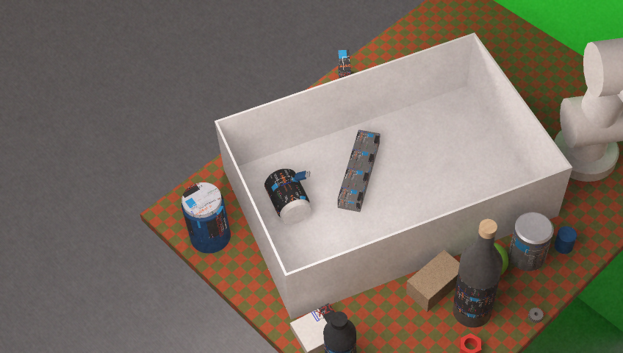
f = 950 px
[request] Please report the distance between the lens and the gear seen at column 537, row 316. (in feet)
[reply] The depth is 6.0 ft.
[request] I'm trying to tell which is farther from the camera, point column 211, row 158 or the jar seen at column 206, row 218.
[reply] My answer is point column 211, row 158.
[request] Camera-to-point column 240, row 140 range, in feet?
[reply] 6.7 ft, roughly.
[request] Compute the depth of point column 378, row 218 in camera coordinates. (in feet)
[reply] 6.5 ft.
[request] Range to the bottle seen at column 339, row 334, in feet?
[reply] It's 5.5 ft away.
